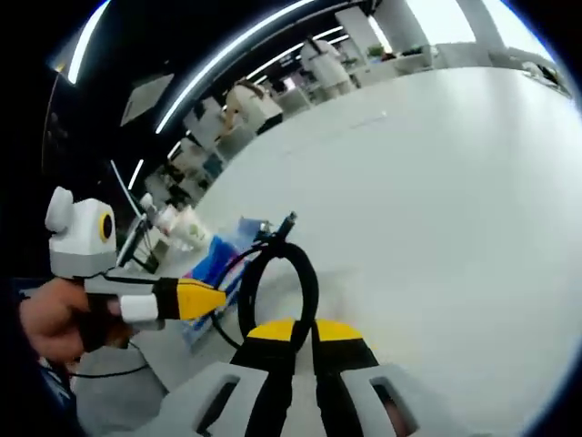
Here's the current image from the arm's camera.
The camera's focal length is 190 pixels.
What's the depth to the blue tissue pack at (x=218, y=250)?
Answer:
24.3 centimeters
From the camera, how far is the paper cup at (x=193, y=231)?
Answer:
35.3 centimeters
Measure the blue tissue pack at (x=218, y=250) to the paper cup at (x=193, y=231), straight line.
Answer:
15.6 centimeters
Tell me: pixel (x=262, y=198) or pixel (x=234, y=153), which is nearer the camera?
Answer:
pixel (x=262, y=198)
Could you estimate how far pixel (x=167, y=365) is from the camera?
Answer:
18.8 centimeters
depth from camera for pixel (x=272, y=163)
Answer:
50.4 centimeters
